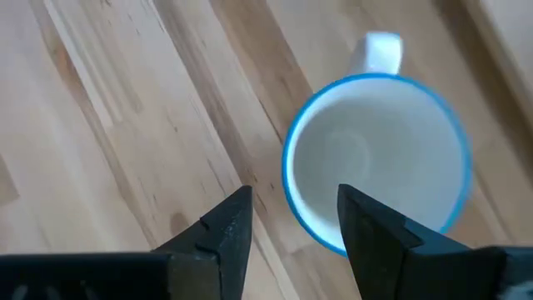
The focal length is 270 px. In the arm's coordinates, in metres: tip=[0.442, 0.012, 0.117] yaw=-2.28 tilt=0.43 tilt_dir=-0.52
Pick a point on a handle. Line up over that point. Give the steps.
Handle: at (378, 52)
Going straight down, the gripper lands at: (295, 180)
Error right in the image: about 0.042 m
Error up in the image: about 0.070 m
Image right, in the arm's axes = (cos(yaw), sin(yaw)) = (cos(-2.28), sin(-2.28)) = (-0.651, -0.759)
Image up, in the arm's axes = (-sin(yaw), cos(yaw)) = (0.759, -0.651)
Move = error right * image right + error up * image up = 0.042 * (-0.651, -0.759) + 0.070 * (0.759, -0.651) = (0.026, -0.077) m
Goal = tip + move = (0.442, 0.012) + (0.026, -0.077) = (0.468, -0.065) m
Distance to move = sqrt(0.026^2 + (-0.077)^2) = 0.081 m
Lined up to begin with (within 0.02 m)? 0.081 >= 0.02, so no
